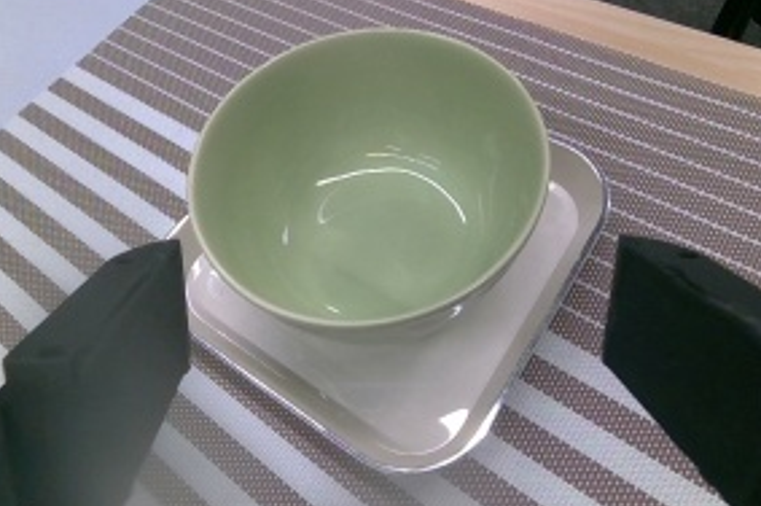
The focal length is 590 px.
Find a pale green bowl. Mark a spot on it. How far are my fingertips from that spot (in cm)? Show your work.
Where the fingertips would meet: pixel (391, 268), depth ≈ 11.2 cm
Pale green bowl: pixel (369, 170), depth ≈ 25.2 cm
Ahead = object depth - fingertip depth = 25.2 - 11.2 = 14.0 cm
Right of the fingertips ≈ 0.2 cm
Down from the fingertips ≈ -3.4 cm
Distance = √(ahead² + right² + down²) = √(14.0² + 0.2² + (-3.4)²) = 14.4 cm
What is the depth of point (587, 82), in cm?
28.5
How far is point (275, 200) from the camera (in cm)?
24.1
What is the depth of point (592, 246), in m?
0.221
